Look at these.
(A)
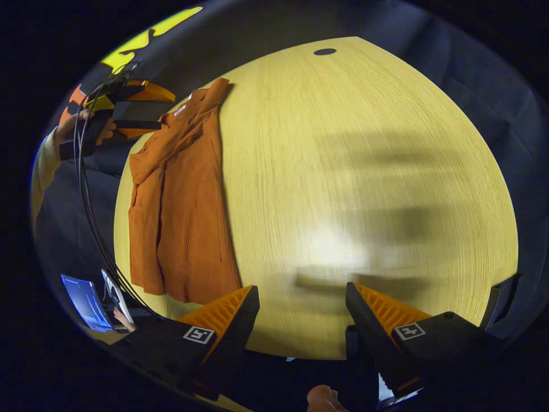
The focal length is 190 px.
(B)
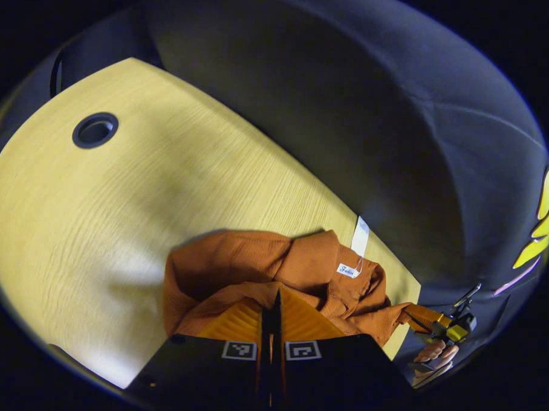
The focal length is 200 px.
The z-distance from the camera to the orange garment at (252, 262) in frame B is 216 mm.
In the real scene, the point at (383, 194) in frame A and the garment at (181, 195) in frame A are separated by 326 mm, point to point.
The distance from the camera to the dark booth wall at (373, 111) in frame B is 142 mm.
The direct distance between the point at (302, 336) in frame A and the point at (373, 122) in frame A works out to 318 mm.
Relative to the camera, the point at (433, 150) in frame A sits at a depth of 142 mm.
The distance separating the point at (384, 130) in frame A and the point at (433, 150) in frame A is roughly 67 mm.
